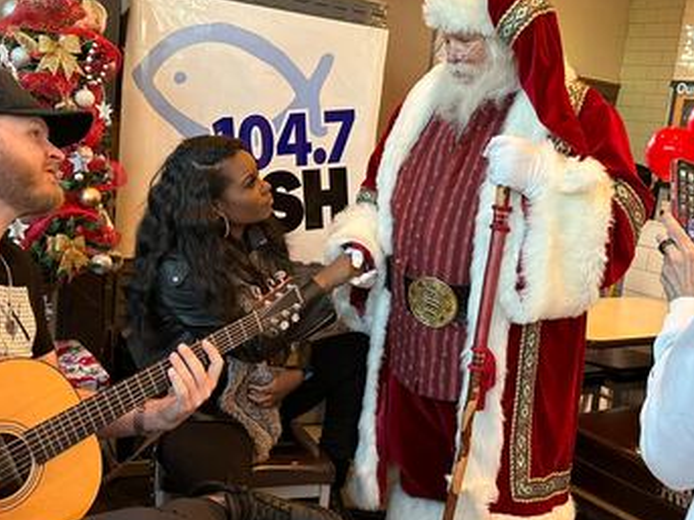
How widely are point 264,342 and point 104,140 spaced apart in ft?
3.22

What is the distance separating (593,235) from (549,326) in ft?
0.83

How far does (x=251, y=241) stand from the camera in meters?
2.46

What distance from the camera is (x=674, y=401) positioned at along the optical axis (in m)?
0.89

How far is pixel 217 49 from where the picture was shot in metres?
3.05

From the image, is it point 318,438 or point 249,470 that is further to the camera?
point 318,438

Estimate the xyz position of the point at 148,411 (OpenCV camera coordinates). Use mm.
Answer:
(-415, 319, 1801)

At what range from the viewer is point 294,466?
2.23m

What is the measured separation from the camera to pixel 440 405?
2.15 meters

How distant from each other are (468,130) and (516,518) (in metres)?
0.98

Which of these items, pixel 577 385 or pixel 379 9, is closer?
pixel 577 385

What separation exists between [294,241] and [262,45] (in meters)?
0.75

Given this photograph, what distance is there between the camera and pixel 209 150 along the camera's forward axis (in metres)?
2.38

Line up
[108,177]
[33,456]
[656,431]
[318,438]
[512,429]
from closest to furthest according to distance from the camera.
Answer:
[656,431]
[33,456]
[512,429]
[108,177]
[318,438]

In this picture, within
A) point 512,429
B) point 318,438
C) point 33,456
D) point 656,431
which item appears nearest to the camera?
point 656,431

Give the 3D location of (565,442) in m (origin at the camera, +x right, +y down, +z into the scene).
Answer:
(0.57, 0.47, 2.15)

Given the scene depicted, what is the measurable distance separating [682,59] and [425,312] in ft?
18.9

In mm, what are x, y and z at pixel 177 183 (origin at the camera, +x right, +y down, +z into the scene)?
(-464, -211, 2339)

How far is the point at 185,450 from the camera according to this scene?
209 centimetres

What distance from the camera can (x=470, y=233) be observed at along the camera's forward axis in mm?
2054

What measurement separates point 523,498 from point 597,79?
6.04 meters

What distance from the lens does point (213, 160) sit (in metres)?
2.35

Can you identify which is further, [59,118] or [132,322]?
[132,322]
